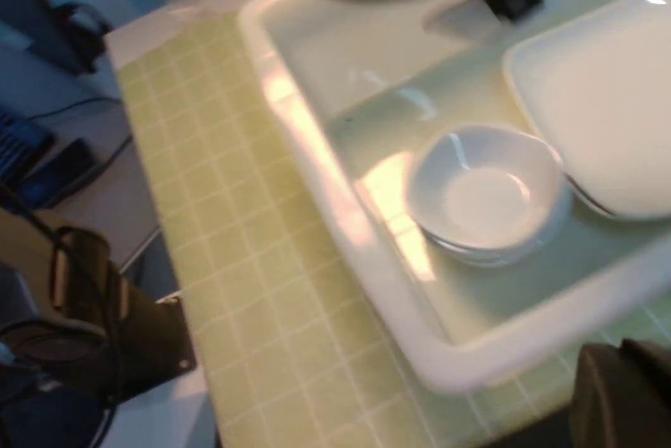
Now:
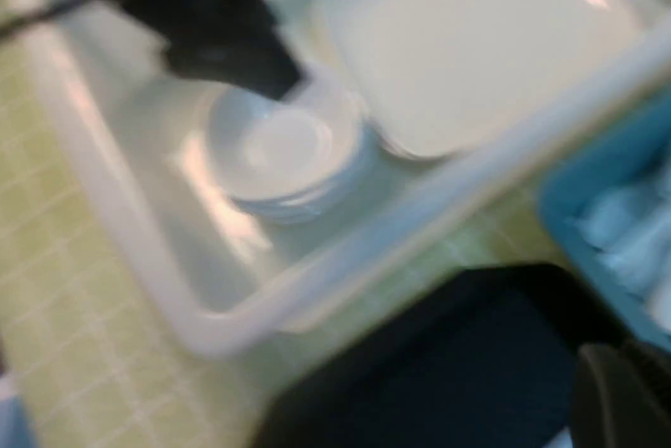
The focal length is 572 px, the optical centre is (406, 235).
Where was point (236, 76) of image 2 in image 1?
moved
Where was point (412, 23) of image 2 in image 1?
[609, 90]
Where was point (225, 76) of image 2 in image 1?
moved
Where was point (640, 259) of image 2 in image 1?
out of view
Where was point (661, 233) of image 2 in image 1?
out of view
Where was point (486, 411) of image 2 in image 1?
out of view
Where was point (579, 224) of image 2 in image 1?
out of view
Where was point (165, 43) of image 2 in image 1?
moved
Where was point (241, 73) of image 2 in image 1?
moved
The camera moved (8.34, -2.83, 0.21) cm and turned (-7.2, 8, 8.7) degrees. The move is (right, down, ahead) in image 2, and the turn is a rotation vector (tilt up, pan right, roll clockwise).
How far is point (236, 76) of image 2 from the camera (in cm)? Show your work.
Match in image 1: it moved, so can't triangulate
Depth ~ 27.9 cm
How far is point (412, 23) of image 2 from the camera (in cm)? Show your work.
Match in image 1: (609, 90)
Lens distortion: small
Corrected for the turn = (609, 90) rotated by (7.2, -8, -8.7) degrees = (500, -6)
Parallax in x = 500 - 412 = 88 px
Pixels from centre = 500 - 406 = 94 px
Depth = (focal length * move right - pixels from centre * move ahead) / parallax = (572 * 8.34 - 94 * 0.21) / 88 = (4770.48 - 19.74) / 88 = 4750.74 / 88 = 54.0 cm
